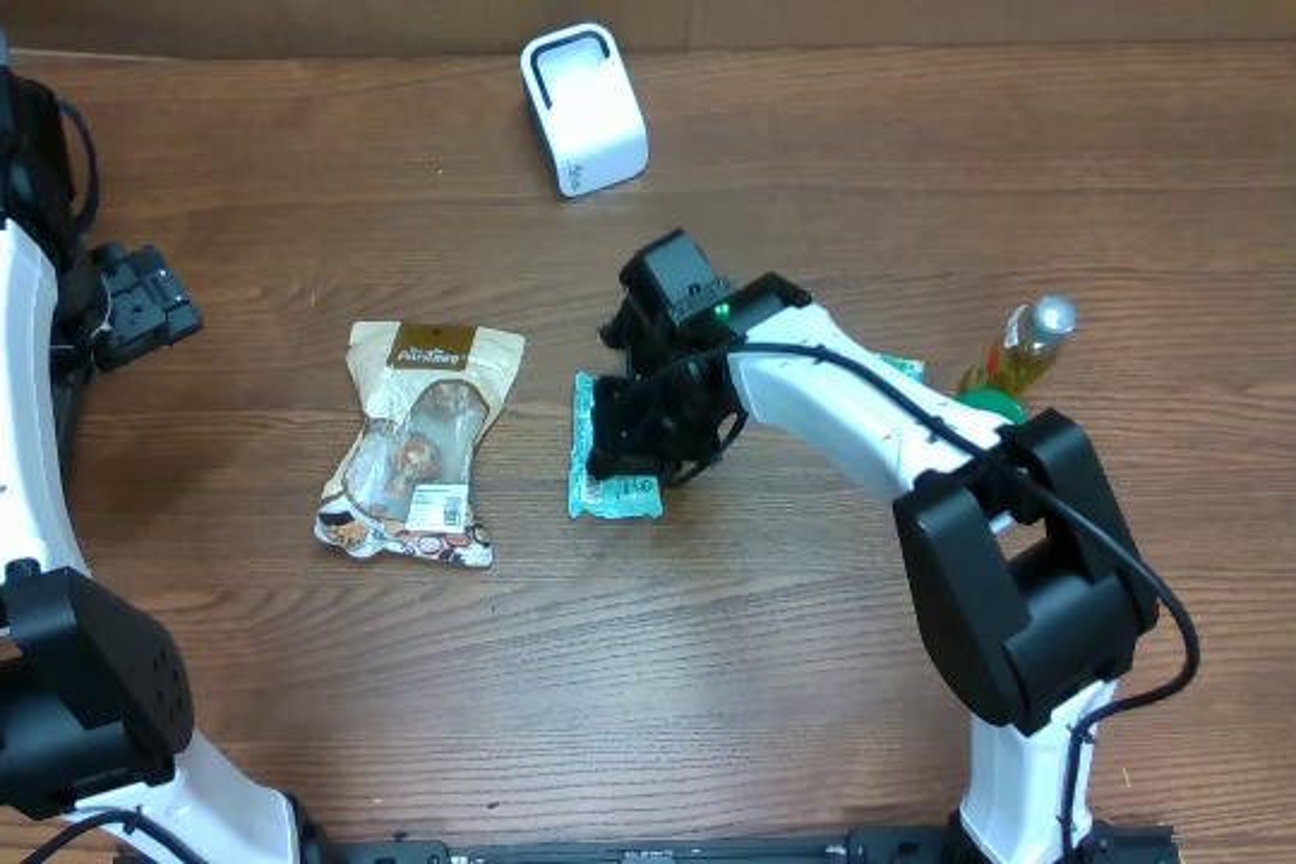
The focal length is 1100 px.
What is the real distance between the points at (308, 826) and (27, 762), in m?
0.286
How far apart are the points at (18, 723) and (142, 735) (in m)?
0.051
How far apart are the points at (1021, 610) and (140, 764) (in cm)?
39.7
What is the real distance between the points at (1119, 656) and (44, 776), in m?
0.488
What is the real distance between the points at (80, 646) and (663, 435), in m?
0.446
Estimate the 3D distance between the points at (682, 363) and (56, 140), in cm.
38.0
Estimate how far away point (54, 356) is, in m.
0.664
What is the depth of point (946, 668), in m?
0.540
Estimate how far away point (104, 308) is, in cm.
65.4
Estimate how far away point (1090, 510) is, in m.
0.494
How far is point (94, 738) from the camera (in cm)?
46.7
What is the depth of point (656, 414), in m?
0.780
